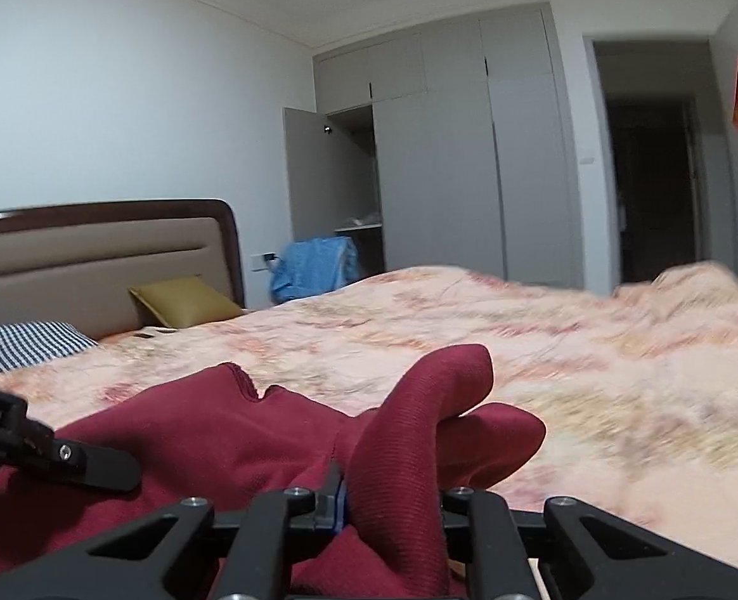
Give me the range from the camera to the grey wardrobe seen at (434,170). Reply in plain English.
Close to 297 cm.
State how much farther from the camera the dark doorway seen at (651,170) is than the brown headboard seen at (55,259). Reply in plain English.
The gap is 205 cm.
Is the bed cover seen at (657,399) farther from the camera than the checked pillow seen at (23,345), or is it the other way around? Reply in plain English.
That would be the checked pillow.
distance from camera to the mustard pillow seen at (182,300)? Reply in plain English.
The camera is 186 cm from the mustard pillow seen at (182,300).
